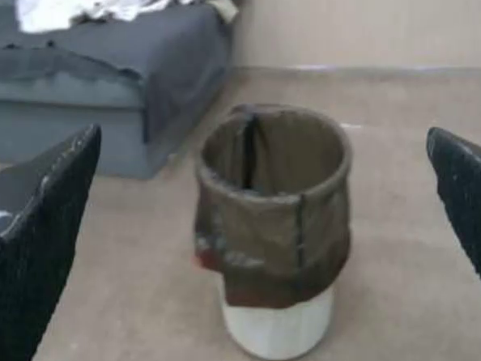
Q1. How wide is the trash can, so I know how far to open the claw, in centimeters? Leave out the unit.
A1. 24.1

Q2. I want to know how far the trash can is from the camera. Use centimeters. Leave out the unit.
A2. 75.0

